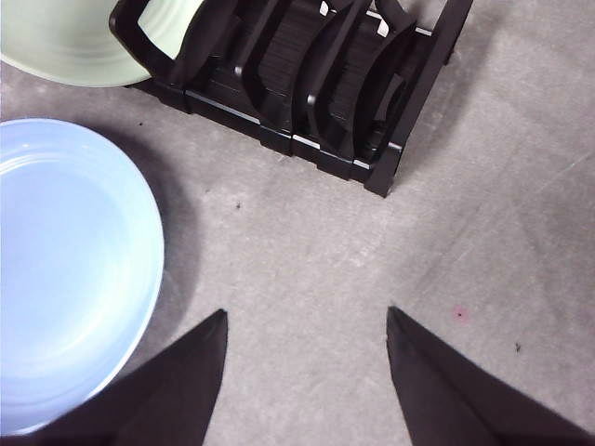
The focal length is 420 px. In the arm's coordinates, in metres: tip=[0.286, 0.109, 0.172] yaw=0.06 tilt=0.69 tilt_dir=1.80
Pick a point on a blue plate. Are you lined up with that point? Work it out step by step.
Blue plate: at (65, 269)
Where the gripper would land, going straight down: (336, 338)
Offset right in the image ≈ -0.180 m
Offset up in the image ≈ 0.044 m
Image right, in the arm's axes = (cos(yaw), sin(yaw)) = (cos(0.06), sin(0.06)) = (0.998, 0.060)
Image up, in the arm's axes = (-sin(yaw), cos(yaw)) = (-0.060, 0.998)
Move = offset right × image right + offset up × image up = -0.180 × (0.998, 0.060) + 0.044 × (-0.060, 0.998) = (-0.182, 0.033) m
Goal = tip + move = (0.286, 0.109) + (-0.182, 0.033) = (0.104, 0.142) m
Length of the move = √((-0.182)² + 0.033²) = 0.185 m
Lined up (within 0.02 m)? 0.185 ≥ 0.02, so no
